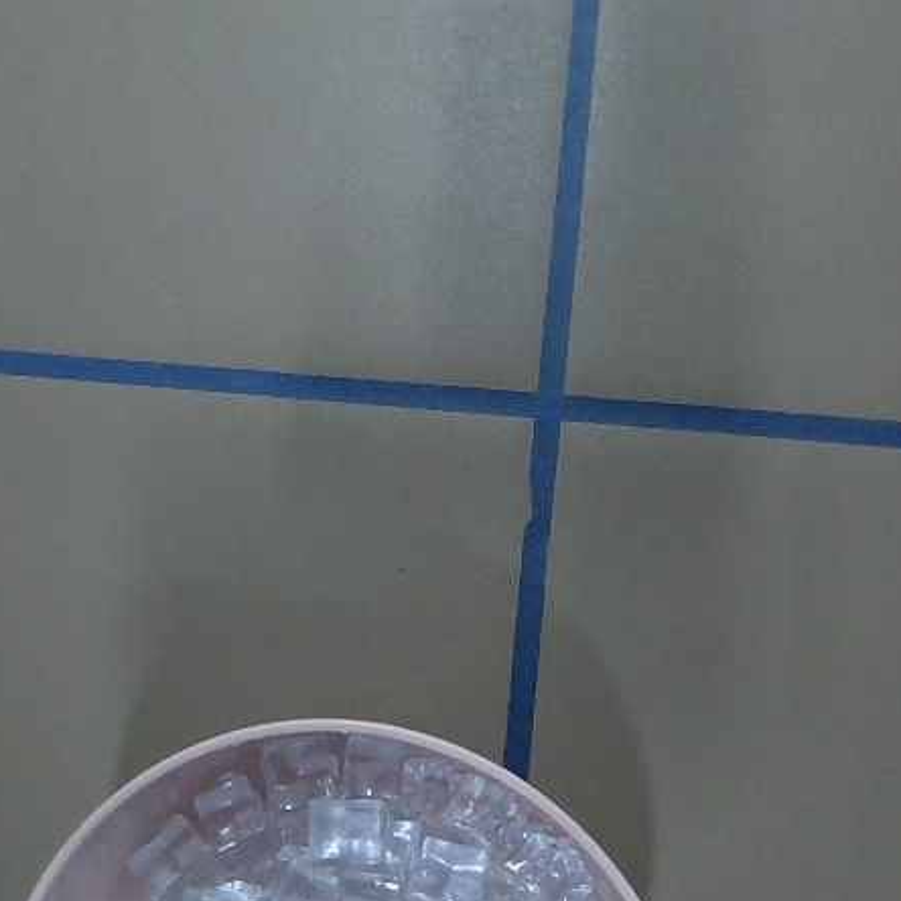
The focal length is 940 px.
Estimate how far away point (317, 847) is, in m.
0.293
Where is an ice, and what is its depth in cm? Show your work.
Location: (348, 826)
Edge pixels: (309, 832), (386, 832)
Size in pixels = 386 - 309 = 77 px
Physical size ≈ 2.5 cm
Distance = focal length · physical size / size in pixels = 940 · 2.5 / 77 = 30.5 cm
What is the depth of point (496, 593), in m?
0.362
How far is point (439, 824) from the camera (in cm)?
30.7
